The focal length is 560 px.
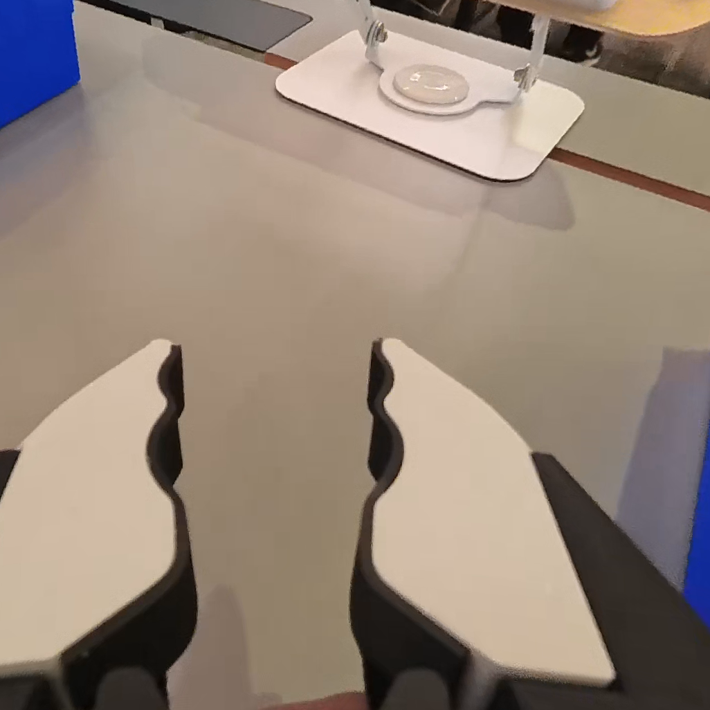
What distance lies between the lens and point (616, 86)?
0.550 m

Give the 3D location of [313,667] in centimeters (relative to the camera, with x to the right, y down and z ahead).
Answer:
(-1.7, 11.8, 20.1)

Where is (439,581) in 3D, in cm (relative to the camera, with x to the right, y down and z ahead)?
(1.0, 2.9, 7.1)

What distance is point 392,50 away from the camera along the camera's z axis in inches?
21.05

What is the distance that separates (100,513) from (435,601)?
4.7cm

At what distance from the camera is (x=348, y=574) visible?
0.226 metres

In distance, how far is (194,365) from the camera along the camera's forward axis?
28.2 cm

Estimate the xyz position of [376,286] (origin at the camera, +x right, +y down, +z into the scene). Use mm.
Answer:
(9, -39, 341)

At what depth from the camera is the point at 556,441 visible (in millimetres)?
286

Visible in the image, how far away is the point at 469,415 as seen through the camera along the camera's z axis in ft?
0.341

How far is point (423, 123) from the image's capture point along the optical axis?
463 mm

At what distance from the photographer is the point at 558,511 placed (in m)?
0.085

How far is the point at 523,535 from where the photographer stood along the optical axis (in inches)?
3.14
